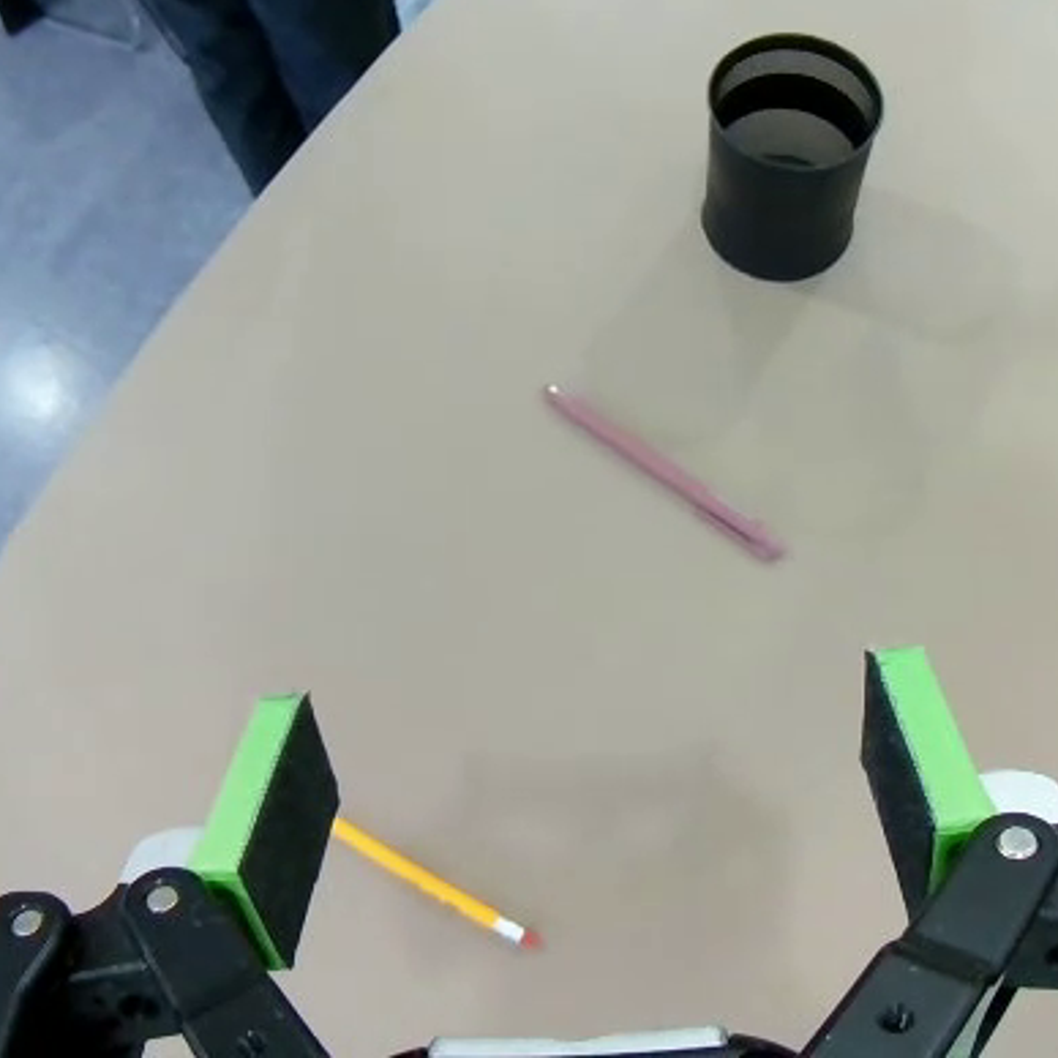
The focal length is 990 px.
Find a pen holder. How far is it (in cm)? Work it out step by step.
Location: (797, 104)
Endpoints: (711, 153), (866, 163)
Span in the image = sqrt((866 - 711)^2 + (163 - 153)^2) = 155 px
True span ≈ 7.2 cm
Distance from the camera = focal length * true span / span in the image = 990 * 7.2 / 155 = 46.0 cm
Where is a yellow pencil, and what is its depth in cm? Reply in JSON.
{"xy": [391, 860], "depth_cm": 40.9}
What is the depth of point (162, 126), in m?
1.86
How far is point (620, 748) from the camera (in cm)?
42.9
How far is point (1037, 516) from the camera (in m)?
0.45
